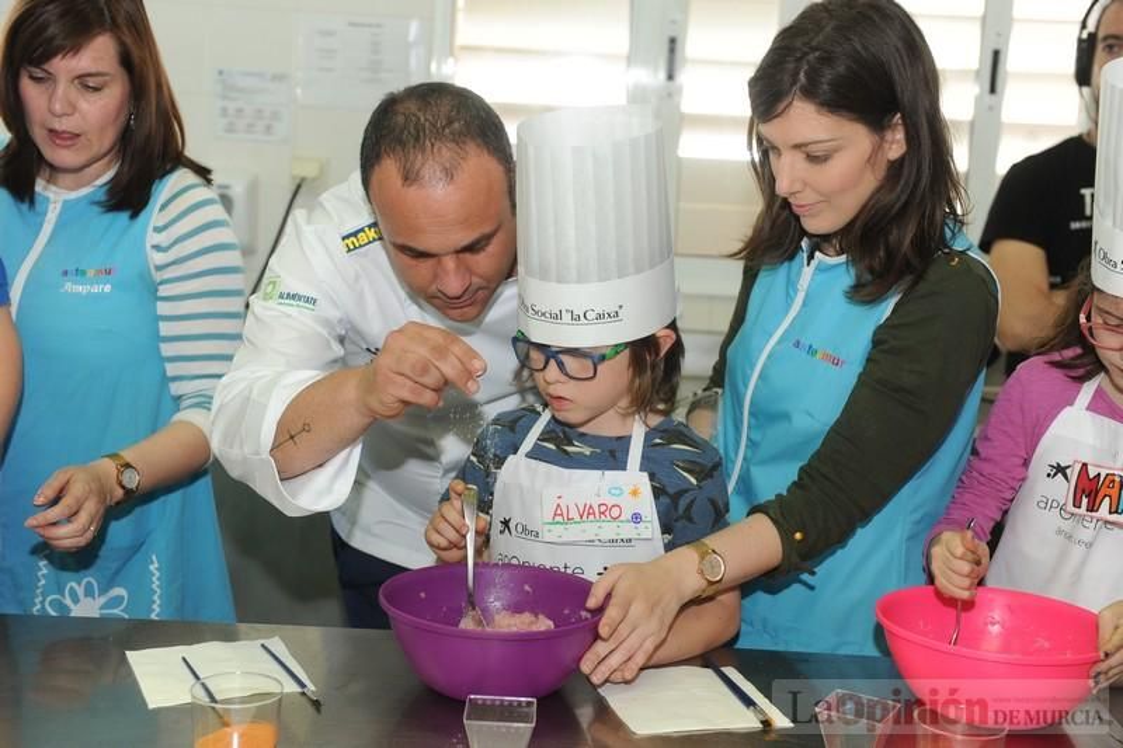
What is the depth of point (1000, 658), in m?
1.384
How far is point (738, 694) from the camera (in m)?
1.475
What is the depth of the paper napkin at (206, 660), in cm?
150.0
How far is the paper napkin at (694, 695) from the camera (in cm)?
144.9
